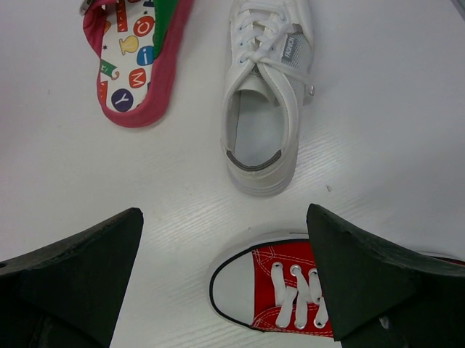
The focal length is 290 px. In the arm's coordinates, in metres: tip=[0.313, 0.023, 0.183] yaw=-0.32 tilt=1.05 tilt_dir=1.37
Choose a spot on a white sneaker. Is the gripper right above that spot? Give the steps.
White sneaker: pixel (267, 88)
Where the gripper would land: (260, 217)
Gap right in the picture ≈ 0.016 m
Gap up in the picture ≈ 0.111 m
Picture right, in the arm's axes = (cos(yaw), sin(yaw)) = (cos(-0.32), sin(-0.32)) = (0.949, -0.315)
Picture up, in the arm's axes = (-sin(yaw), cos(yaw)) = (0.315, 0.949)
Move = gap right × picture right + gap up × picture up = 0.016 × (0.949, -0.315) + 0.111 × (0.315, 0.949) = (0.050, 0.100) m
Goal = tip + move = (0.313, 0.023) + (0.050, 0.100) = (0.363, 0.123) m
Length of the move = √(0.050² + 0.100²) = 0.112 m
Lined up (within 0.02 m)? 0.112 ≥ 0.02, so no
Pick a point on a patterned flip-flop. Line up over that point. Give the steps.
Patterned flip-flop: pixel (134, 35)
Where the gripper would land: (260, 217)
Gap right in the picture ≈ -0.126 m
Gap up in the picture ≈ 0.197 m
Picture right, in the arm's axes = (cos(yaw), sin(yaw)) = (cos(-0.32), sin(-0.32)) = (0.949, -0.315)
Picture up, in the arm's axes = (-sin(yaw), cos(yaw)) = (0.315, 0.949)
Move = gap right × picture right + gap up × picture up = -0.126 × (0.949, -0.315) + 0.197 × (0.315, 0.949) = (-0.058, 0.227) m
Goal = tip + move = (0.313, 0.023) + (-0.058, 0.227) = (0.255, 0.250) m
Length of the move = √((-0.058)² + 0.227²) = 0.234 m
Lined up to begin with (within 0.02 m)? 0.234 ≥ 0.02, so no
